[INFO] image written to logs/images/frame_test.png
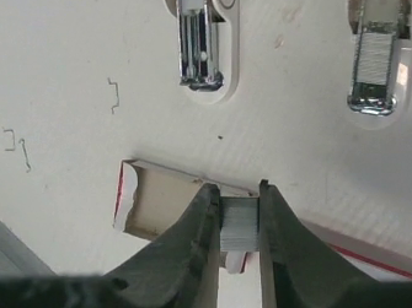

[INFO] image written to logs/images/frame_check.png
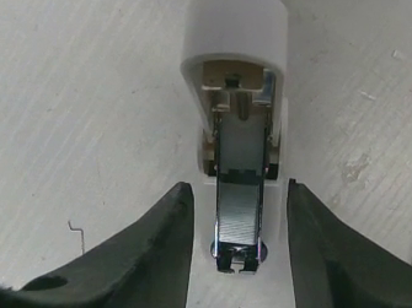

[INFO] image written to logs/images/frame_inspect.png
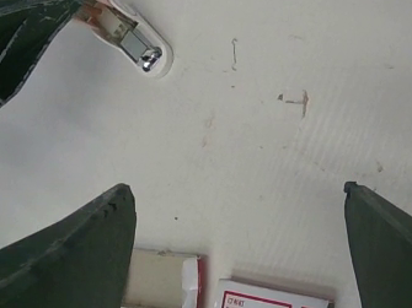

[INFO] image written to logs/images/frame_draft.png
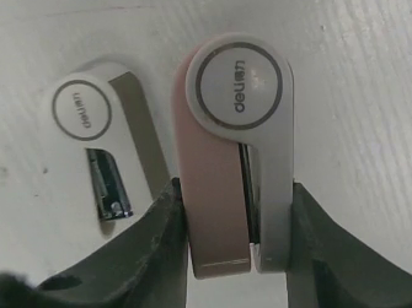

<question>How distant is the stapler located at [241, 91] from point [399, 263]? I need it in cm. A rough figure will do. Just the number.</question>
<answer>12</answer>
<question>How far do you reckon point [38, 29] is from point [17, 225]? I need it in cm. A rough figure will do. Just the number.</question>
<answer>8</answer>
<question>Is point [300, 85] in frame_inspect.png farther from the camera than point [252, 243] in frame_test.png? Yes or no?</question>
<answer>Yes</answer>
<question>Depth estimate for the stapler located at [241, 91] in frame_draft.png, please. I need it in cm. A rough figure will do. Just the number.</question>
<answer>12</answer>
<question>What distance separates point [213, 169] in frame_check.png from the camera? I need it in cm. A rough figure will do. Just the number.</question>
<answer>15</answer>
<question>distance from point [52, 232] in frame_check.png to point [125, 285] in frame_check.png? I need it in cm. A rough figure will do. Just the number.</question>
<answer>12</answer>
